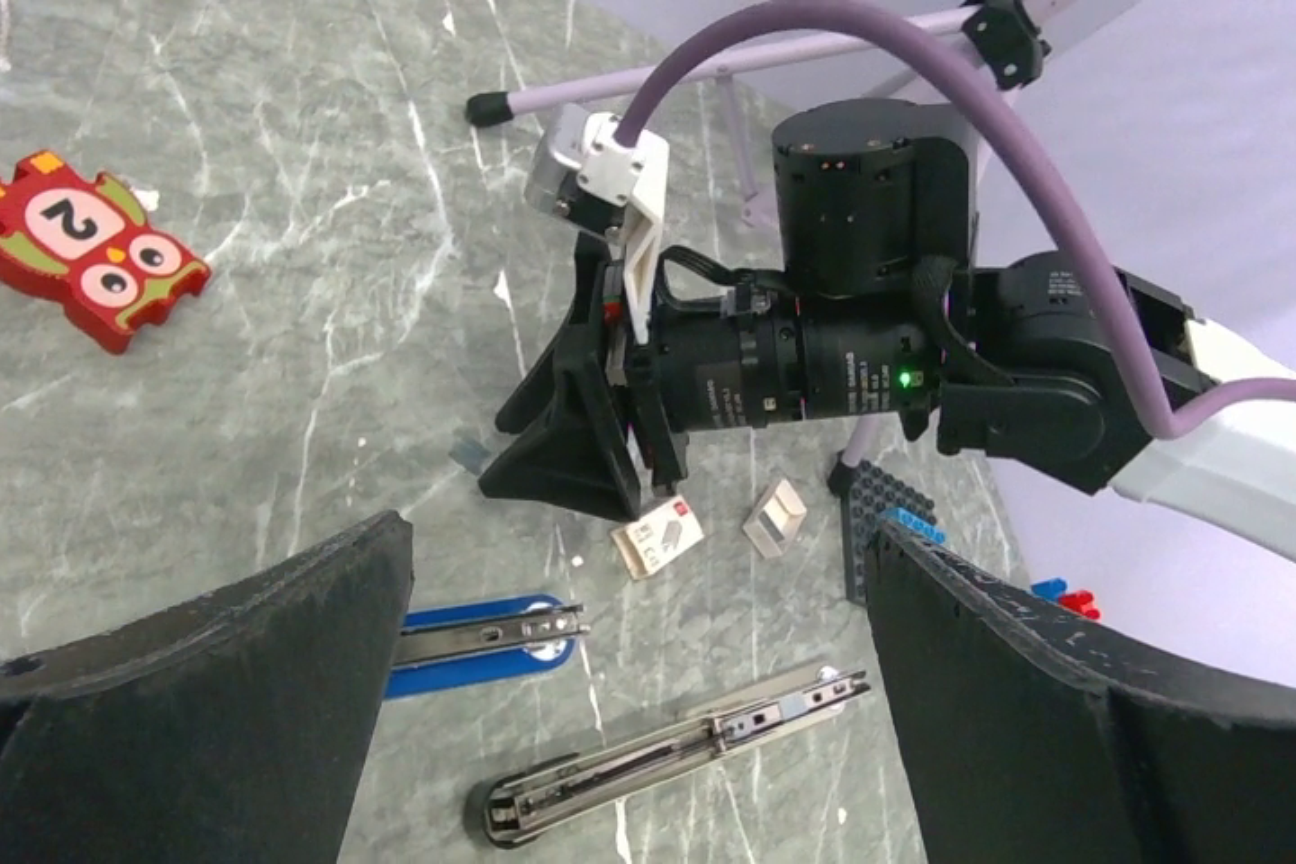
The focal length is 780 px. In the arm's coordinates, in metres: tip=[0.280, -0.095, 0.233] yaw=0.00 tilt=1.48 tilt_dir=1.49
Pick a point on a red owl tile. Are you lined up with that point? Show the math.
Red owl tile: pixel (72, 247)
Where the gripper would land if it went straight down: (259, 714)
Error right in the picture ≈ -0.116 m
Error up in the picture ≈ 0.147 m
Picture right, in the arm's axes = (cos(yaw), sin(yaw)) = (cos(0.00), sin(0.00)) = (1.000, 0.000)
Picture up, in the arm's axes = (-sin(yaw), cos(yaw)) = (0.000, 1.000)
Move = error right × picture right + error up × picture up = -0.116 × (1.000, 0.000) + 0.147 × (0.000, 1.000) = (-0.116, 0.147) m
Target = tip + move = (0.280, -0.095) + (-0.116, 0.147) = (0.164, 0.052) m
Length of the move = √((-0.116)² + 0.147²) = 0.187 m
Lined up (within 0.02 m)? 0.187 ≥ 0.02, so no
